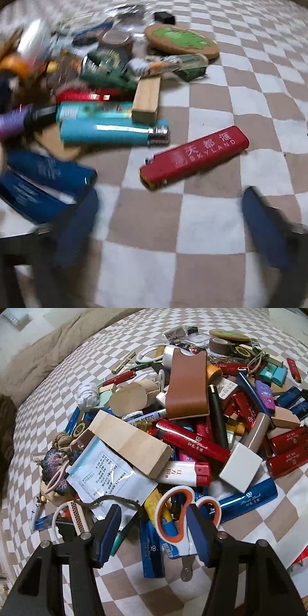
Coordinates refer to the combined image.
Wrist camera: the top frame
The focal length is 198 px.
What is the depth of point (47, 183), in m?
0.11
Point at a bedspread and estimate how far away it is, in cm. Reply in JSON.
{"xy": [265, 106], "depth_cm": 17.4}
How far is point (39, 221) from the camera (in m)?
0.09
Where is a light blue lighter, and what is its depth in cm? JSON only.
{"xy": [111, 135], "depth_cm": 13.4}
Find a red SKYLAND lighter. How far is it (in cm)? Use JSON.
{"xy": [195, 157], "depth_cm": 12.6}
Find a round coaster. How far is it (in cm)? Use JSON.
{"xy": [182, 40], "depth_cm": 21.4}
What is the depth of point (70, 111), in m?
0.14
